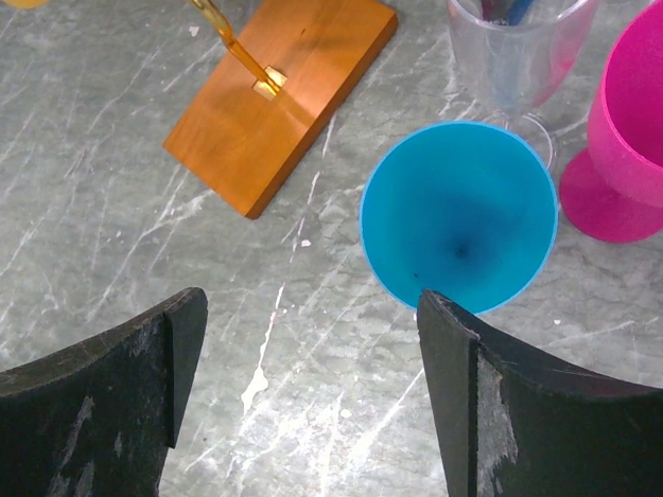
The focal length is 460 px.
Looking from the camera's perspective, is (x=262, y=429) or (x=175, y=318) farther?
(x=262, y=429)

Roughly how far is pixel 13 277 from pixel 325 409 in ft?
1.257

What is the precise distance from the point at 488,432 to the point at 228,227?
1.177 feet

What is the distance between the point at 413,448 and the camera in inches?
13.46

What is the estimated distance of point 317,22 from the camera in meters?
0.395

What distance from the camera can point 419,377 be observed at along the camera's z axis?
347mm

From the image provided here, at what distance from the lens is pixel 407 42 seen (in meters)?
0.386

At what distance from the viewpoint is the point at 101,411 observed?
0.276ft

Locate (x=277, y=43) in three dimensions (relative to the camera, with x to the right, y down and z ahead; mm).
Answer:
(-48, -182, 405)

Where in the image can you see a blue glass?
(456,213)

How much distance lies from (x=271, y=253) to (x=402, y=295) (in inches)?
8.58

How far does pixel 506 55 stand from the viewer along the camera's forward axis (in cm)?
17.1

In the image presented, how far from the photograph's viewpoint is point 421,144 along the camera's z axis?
0.682 ft

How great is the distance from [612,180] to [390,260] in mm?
110

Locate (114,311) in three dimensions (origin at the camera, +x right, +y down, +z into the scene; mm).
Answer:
(-213, 61, 449)

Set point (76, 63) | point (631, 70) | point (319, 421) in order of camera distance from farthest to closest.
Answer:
point (76, 63) → point (319, 421) → point (631, 70)

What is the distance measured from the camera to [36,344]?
1.564ft

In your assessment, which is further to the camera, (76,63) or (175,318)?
(76,63)
